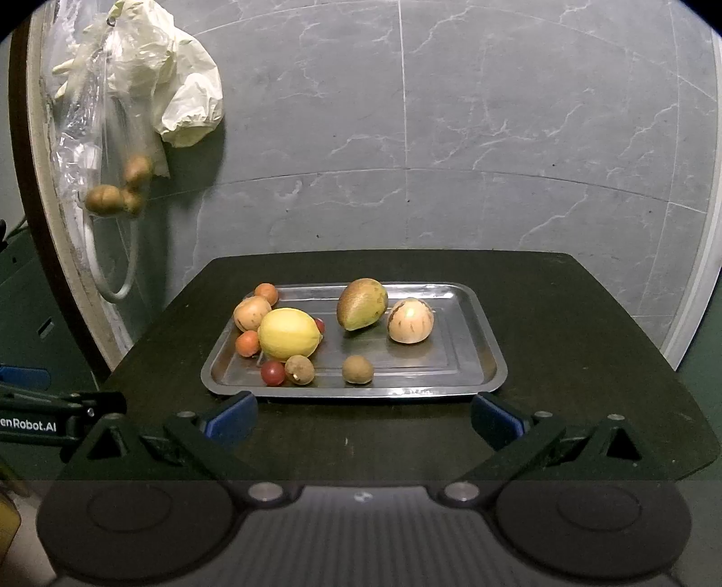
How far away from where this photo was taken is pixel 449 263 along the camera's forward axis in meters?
0.52

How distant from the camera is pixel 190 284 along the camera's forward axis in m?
0.51

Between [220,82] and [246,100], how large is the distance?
0.06 metres

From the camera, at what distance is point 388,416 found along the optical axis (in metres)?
0.28

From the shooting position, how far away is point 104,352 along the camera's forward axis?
0.60m

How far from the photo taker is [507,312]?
392 millimetres

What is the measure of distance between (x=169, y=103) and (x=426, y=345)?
52.3 centimetres

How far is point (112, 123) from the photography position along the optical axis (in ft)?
1.20

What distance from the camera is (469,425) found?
0.848ft

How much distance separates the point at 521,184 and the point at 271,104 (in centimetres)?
43.9

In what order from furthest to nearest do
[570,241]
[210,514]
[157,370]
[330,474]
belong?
1. [570,241]
2. [157,370]
3. [330,474]
4. [210,514]

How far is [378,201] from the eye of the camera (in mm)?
537

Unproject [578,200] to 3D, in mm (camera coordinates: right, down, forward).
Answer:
(406, -204, 486)

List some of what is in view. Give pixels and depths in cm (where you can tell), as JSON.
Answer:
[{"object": "brown-green pear", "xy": [362, 304], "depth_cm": 35.9}, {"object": "dark table", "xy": [586, 361], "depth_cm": 30.3}, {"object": "clear plastic bag", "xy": [81, 149]}, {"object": "yellow lemon", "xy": [287, 333], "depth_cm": 31.3}, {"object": "red cherry tomato", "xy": [273, 373], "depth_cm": 30.3}, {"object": "steel tray", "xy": [478, 356], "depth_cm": 32.8}]

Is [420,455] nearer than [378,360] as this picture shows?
Yes

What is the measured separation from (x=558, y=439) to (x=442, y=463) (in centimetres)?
17.7

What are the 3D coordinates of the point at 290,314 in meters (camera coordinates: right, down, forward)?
(-0.066, 0.003, 0.322)

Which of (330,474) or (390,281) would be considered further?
(390,281)
